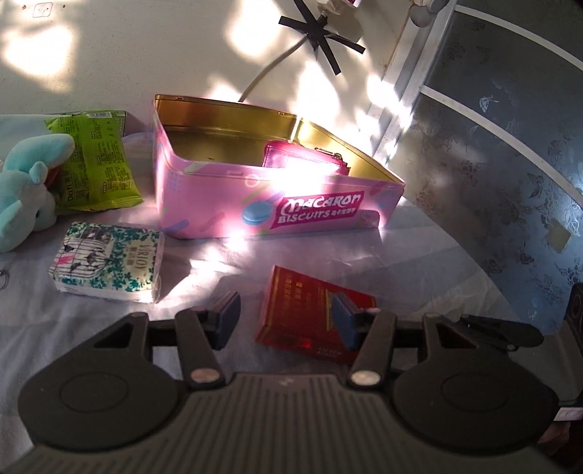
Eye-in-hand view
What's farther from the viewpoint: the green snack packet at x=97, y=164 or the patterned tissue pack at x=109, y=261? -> The green snack packet
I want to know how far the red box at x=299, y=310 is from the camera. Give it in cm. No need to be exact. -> 17 cm
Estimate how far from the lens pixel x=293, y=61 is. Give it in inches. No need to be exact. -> 18 in
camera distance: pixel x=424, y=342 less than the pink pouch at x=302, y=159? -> Yes
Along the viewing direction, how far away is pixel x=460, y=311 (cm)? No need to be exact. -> 27 cm
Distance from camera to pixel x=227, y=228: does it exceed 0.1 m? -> Yes
